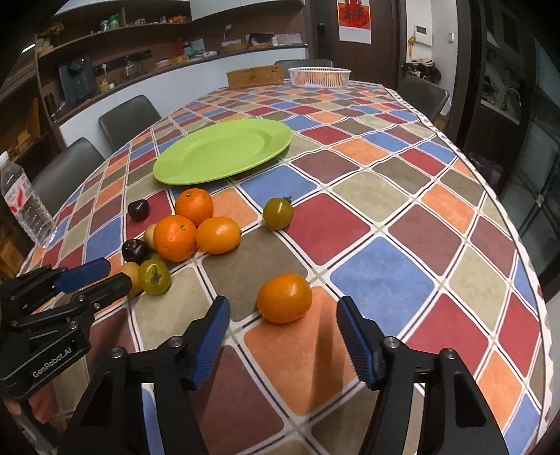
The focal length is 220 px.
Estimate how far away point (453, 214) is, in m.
0.19
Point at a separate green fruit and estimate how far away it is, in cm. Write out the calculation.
Location: (278, 214)
Opposite edges: (277, 197), (277, 230)
Apparent size = 230 − 197 = 33 px
True size ≈ 2.8 cm
Distance = focal length × true size ÷ apparent size = 220 × 2.8 ÷ 33 = 18.7 cm
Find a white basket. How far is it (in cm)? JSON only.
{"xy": [319, 76], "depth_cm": 60.9}
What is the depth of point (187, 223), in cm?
16.6
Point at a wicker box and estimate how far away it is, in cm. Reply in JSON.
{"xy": [254, 76], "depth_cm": 74.9}
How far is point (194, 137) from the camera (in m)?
0.34
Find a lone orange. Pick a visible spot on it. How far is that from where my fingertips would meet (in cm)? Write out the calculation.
Where the fingertips would meet: pixel (284, 301), depth ≈ 12.9 cm
Lone orange: pixel (284, 298), depth ≈ 12.3 cm
Forward = object depth − fingertip depth = 12.3 − 12.9 = -0.6 cm
Right of the fingertips ≈ 0.0 cm
Down from the fingertips ≈ -0.4 cm
Distance = √(forward² + right² + down²) = √((-0.6)² + 0.0² + (-0.4)²) = 0.7 cm
